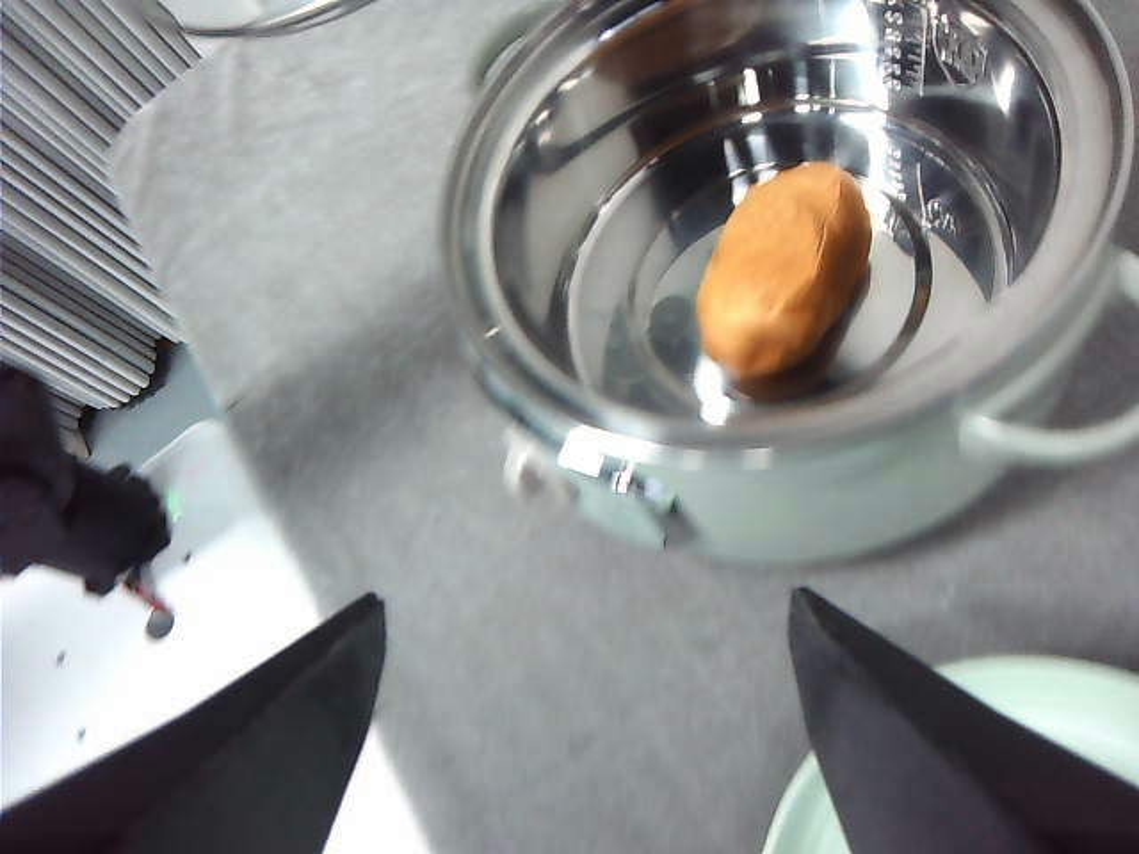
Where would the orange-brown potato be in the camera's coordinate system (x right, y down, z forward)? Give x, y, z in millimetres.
(76, -60, 300)
